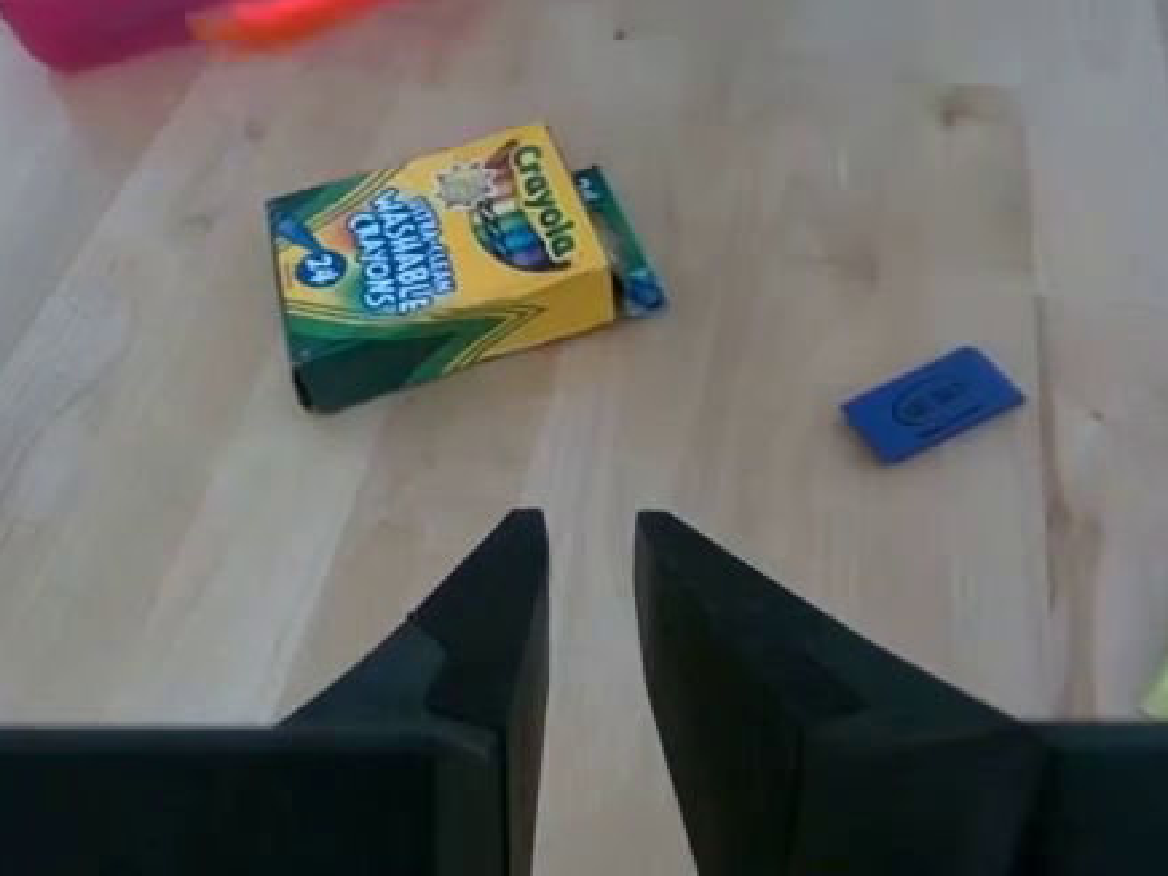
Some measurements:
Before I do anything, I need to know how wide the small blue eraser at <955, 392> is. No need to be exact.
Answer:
~21 mm.
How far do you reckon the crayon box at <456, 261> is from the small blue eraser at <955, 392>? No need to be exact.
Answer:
~147 mm.
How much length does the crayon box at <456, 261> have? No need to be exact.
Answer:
~118 mm.
